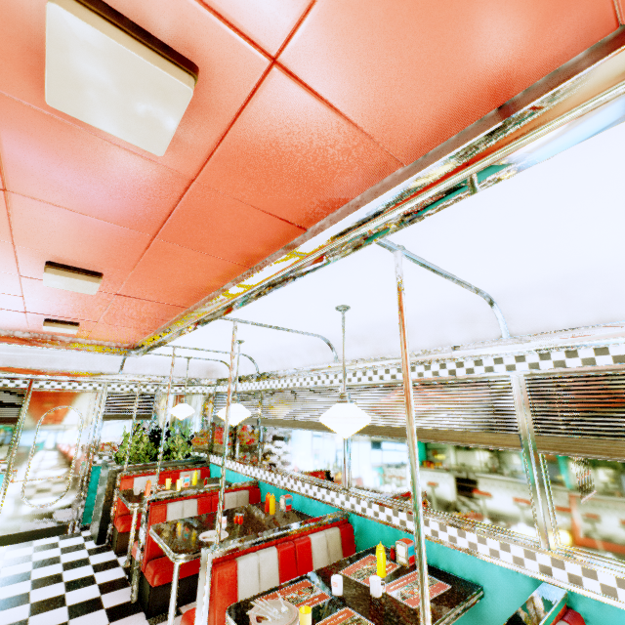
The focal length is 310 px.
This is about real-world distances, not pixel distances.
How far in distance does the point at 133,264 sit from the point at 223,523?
3.06 meters

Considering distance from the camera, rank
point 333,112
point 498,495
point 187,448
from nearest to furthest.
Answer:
point 333,112
point 498,495
point 187,448

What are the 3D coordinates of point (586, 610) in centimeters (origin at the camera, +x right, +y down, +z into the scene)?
(175, 191, 200)

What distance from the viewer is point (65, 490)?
5754 millimetres

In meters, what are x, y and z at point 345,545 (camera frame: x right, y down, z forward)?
(0.35, 2.48, 3.32)

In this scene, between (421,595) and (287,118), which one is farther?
(421,595)

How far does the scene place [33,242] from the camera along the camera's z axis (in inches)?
77.2

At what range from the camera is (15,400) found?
557 centimetres

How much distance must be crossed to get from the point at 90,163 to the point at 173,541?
356 cm

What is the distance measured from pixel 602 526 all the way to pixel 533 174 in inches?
92.6

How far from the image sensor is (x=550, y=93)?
0.91 m

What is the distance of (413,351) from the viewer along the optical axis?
3193mm

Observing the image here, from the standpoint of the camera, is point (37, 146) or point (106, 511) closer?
point (37, 146)

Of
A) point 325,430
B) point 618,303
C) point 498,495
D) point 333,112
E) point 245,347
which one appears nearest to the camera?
point 333,112

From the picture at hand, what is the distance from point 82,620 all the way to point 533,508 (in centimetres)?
469

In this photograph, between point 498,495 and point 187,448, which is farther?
point 187,448

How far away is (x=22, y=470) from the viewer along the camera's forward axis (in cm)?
547

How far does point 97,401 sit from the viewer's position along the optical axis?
6.34m

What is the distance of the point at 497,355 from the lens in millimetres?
2668

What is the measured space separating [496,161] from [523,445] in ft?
7.62

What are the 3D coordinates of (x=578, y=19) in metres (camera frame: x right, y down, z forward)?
(0.70, -0.77, 0.82)

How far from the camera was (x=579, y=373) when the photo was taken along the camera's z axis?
7.30ft

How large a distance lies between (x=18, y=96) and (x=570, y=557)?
374 centimetres
